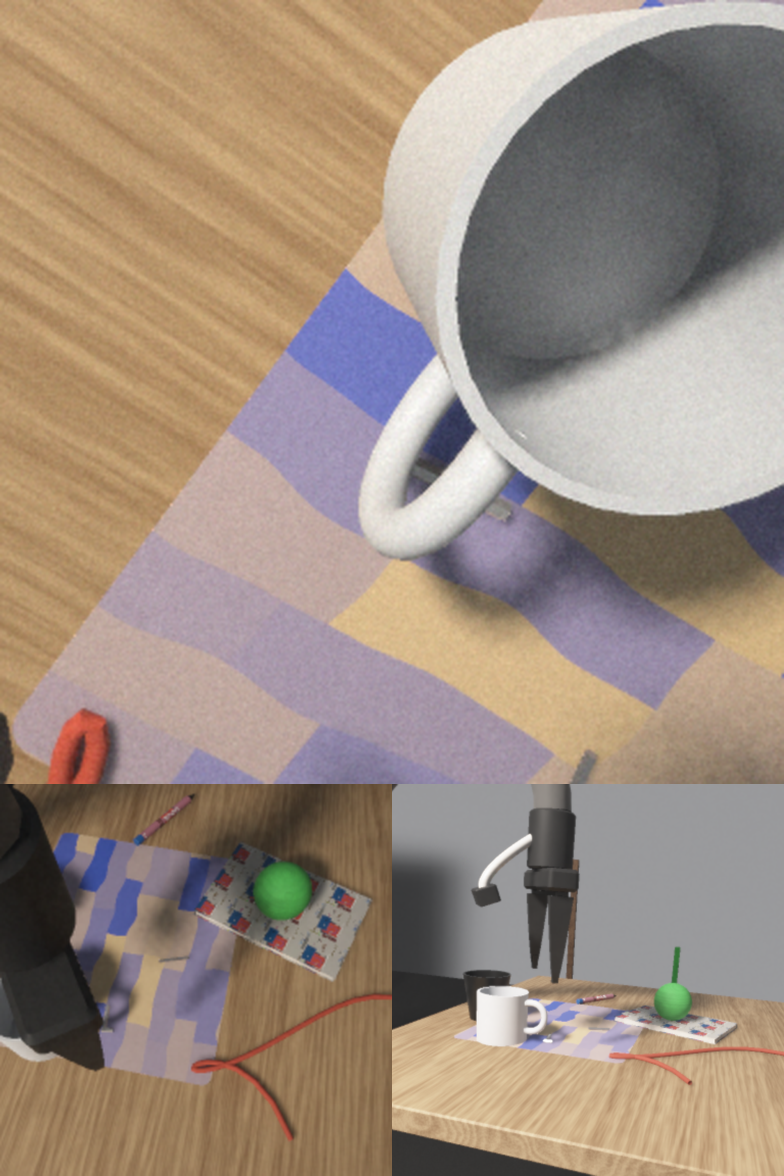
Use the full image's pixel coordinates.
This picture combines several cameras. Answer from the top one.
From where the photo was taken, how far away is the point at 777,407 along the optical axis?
0.552 feet

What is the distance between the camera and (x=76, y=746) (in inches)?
9.66

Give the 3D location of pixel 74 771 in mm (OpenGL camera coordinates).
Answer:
(-90, -107, -255)

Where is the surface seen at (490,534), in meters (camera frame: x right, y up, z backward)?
(0.026, -0.037, -0.243)

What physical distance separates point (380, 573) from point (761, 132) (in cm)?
13.7

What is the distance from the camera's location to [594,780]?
0.905 feet

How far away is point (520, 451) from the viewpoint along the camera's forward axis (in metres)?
0.149

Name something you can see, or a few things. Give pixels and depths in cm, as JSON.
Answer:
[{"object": "mug", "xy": [656, 260], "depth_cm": 21.7}]

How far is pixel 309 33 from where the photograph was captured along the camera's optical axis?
19.5 cm

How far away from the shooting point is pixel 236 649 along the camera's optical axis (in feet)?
0.809

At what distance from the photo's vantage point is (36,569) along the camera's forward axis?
23.2 centimetres

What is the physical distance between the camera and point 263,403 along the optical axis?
0.223m
